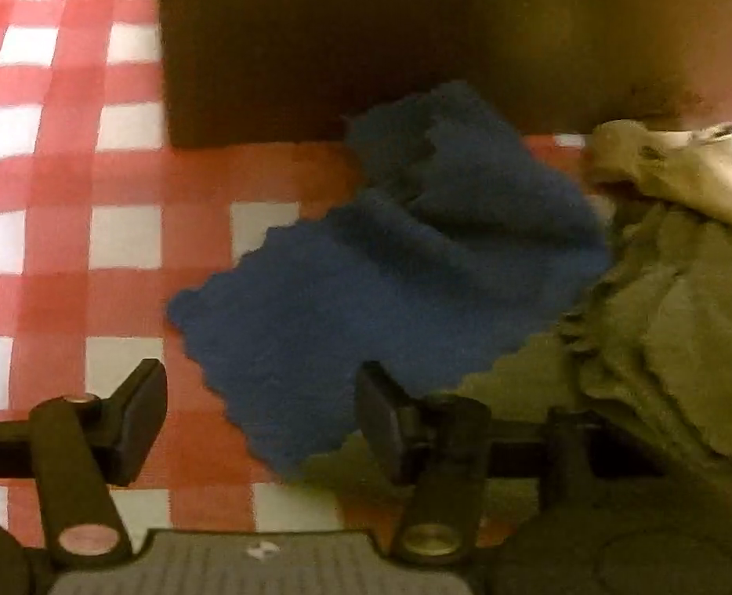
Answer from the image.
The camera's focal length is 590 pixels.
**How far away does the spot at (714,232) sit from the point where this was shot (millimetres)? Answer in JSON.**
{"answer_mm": 248}

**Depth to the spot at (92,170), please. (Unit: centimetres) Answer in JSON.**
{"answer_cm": 21.3}

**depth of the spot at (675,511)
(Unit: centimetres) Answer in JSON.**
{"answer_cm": 6.6}

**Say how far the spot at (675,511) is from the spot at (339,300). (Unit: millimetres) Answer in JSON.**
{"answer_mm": 155}

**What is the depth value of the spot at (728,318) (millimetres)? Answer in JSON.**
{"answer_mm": 217}

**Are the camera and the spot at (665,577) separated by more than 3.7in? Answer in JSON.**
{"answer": false}

